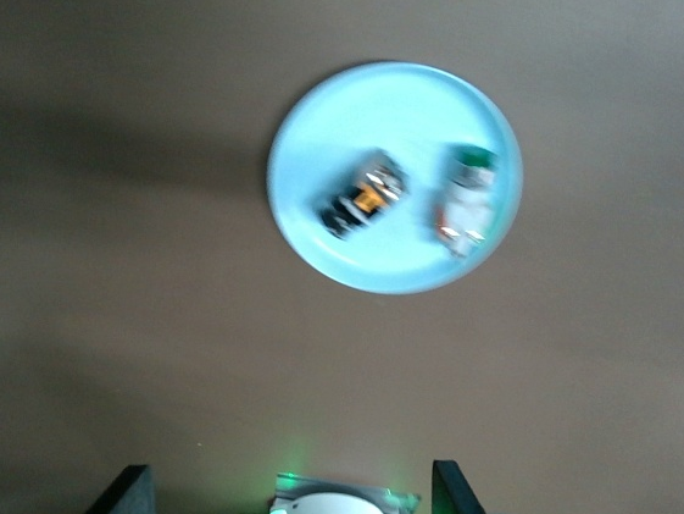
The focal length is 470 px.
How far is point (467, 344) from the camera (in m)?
0.47
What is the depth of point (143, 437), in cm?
60.8
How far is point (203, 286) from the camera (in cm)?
45.1
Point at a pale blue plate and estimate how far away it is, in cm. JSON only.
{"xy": [415, 111], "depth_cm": 33.6}
